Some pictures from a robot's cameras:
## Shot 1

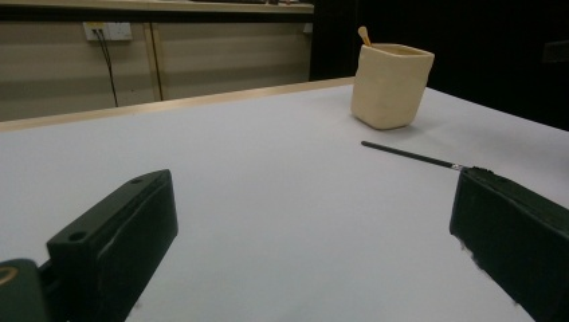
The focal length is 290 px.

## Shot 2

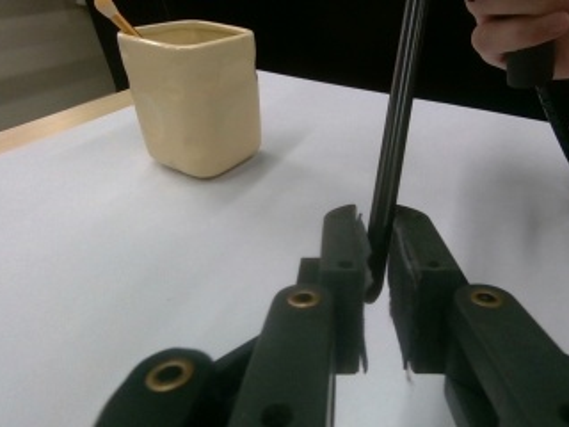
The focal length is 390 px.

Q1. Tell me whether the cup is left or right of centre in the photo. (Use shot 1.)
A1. right

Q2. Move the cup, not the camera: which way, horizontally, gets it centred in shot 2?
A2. right

